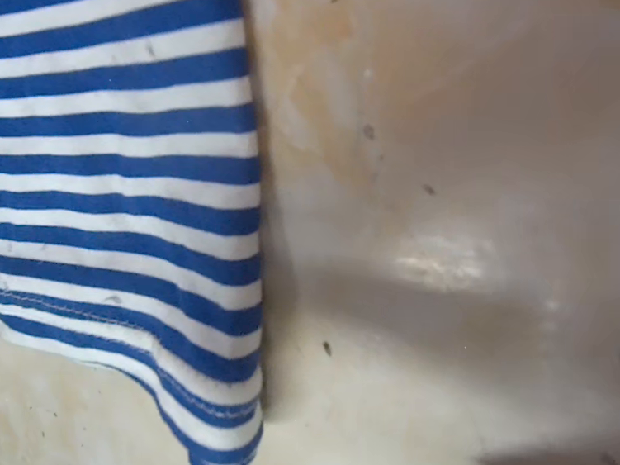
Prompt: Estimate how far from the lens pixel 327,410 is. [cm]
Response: 12.3 cm

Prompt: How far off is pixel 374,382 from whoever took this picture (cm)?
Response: 11.3 cm

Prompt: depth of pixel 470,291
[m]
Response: 0.095 m

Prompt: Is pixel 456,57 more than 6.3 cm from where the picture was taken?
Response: yep

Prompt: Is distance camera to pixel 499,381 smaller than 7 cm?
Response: nope

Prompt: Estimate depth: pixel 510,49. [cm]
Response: 8.1 cm

